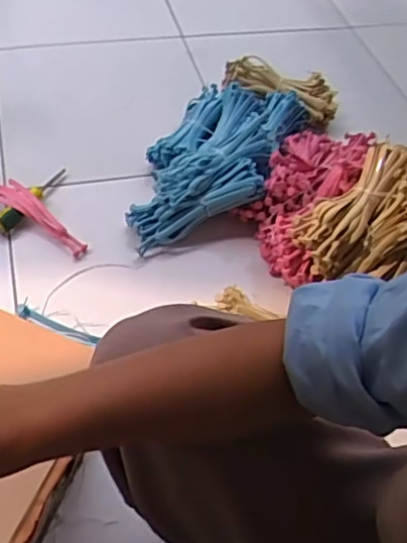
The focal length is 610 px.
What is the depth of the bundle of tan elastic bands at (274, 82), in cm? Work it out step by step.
Opposite edges: (227, 61), (335, 113)
Real size ~ 22.4 cm
Apparent size = sqrt((335 - 227)**2 + (113 - 61)**2) = 120 px
Depth = focal length * real size / apparent size = 610 * 22.4 / 120 = 113.9 cm
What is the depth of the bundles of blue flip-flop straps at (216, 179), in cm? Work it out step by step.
Opposite edges: (286, 92), (140, 255)
Real size ~ 35.7 cm
Apparent size = sqrt((286 - 140)**2 + (255 - 92)**2) = 219 px
Depth = focal length * real size / apparent size = 610 * 35.7 / 219 = 99.4 cm
